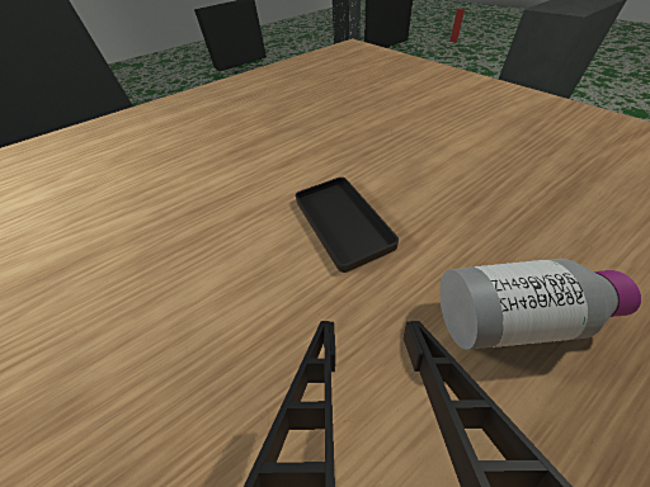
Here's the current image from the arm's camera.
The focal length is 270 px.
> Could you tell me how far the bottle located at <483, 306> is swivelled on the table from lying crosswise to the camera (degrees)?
4 degrees
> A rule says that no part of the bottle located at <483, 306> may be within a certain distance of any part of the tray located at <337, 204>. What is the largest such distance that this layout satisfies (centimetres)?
5.3 centimeters
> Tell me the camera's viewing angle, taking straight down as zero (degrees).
40 degrees
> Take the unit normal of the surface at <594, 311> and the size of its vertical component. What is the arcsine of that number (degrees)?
45 degrees
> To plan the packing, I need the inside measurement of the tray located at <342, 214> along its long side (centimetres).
10.9 centimeters
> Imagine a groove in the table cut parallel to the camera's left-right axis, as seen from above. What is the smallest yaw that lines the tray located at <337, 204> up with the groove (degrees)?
65 degrees
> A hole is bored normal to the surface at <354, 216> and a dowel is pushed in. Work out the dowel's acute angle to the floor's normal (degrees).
0 degrees
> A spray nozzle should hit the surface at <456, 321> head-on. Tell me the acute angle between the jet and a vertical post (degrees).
90 degrees
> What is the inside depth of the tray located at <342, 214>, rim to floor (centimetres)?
0.8 centimeters
